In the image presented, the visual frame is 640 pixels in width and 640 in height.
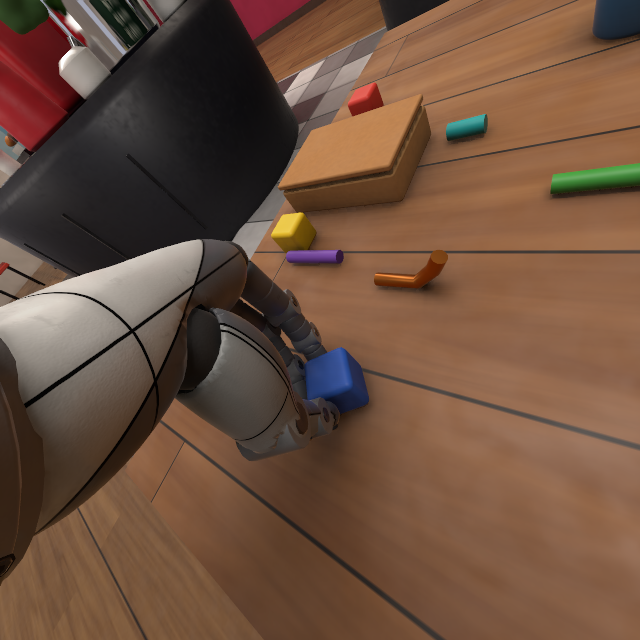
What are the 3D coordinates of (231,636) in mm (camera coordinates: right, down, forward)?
(-263, 941, 897)

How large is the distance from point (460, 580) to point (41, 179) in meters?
2.290

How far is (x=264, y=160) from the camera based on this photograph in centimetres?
213.9

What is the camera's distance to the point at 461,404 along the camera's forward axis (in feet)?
0.533

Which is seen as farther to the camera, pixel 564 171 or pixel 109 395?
pixel 564 171

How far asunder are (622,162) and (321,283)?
0.211 meters

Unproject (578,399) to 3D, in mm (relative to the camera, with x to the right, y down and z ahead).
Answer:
(119, 37, 139)

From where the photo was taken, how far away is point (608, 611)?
0.106 meters

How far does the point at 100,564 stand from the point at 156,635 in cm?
47.6

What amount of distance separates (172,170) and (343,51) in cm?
240.4

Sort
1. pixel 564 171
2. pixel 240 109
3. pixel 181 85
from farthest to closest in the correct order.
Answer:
pixel 240 109 > pixel 181 85 > pixel 564 171

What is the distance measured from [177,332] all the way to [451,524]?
0.485 ft

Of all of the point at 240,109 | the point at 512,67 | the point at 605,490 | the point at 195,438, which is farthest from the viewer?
the point at 240,109

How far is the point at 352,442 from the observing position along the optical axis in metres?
0.182

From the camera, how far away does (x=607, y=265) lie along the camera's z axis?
0.160 metres

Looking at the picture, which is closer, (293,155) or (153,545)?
(153,545)

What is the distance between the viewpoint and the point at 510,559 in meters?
0.124

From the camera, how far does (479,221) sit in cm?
21.5

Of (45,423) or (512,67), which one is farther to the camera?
(512,67)

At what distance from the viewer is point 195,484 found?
225 mm

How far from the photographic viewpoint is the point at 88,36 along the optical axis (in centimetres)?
153.0

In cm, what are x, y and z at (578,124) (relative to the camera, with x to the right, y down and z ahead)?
(18.4, -13.9, 21.4)

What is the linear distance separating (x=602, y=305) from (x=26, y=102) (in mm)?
2368
